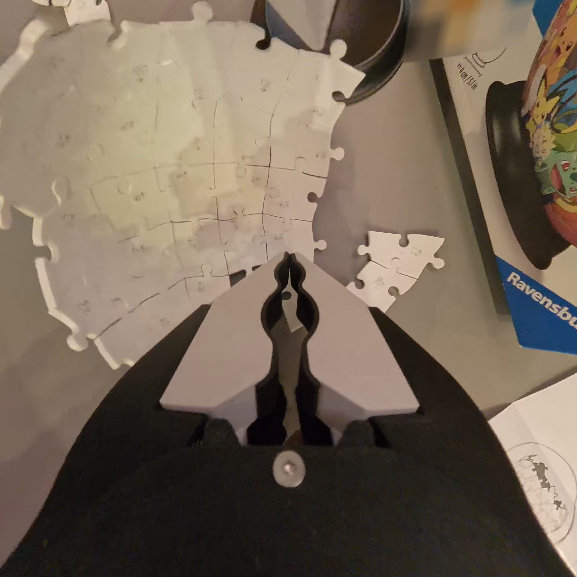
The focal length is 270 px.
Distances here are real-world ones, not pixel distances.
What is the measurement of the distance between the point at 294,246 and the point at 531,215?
0.108m

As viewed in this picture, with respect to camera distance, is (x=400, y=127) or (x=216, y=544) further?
(x=400, y=127)

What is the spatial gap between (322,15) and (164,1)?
0.156 m

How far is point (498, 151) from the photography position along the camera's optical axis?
12.1 cm

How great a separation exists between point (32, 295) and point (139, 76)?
5.92 inches

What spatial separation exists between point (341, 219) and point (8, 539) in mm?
279

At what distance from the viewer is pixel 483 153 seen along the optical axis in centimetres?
12.7

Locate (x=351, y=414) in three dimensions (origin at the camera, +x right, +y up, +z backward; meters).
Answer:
(0.015, -0.030, -0.066)

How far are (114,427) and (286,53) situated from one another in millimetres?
131

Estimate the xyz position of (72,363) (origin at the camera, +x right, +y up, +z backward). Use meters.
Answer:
(-0.130, -0.045, -0.166)

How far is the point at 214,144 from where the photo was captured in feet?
0.401

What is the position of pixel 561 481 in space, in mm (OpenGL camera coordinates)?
(145, -103, -146)

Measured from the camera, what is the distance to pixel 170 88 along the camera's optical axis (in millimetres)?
99

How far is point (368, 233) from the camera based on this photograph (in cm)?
14.8

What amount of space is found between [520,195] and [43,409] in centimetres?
28.0

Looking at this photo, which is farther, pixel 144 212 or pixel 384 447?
pixel 144 212

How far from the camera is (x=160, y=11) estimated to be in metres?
0.157

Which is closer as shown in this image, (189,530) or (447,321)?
(189,530)

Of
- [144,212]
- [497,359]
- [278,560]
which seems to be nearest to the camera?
[278,560]

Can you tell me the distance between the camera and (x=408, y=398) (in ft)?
0.219

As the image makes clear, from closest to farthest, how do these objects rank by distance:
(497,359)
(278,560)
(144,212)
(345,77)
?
(278,560) → (345,77) → (144,212) → (497,359)

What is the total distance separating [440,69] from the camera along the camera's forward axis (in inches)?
5.79

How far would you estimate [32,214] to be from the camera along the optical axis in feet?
0.286
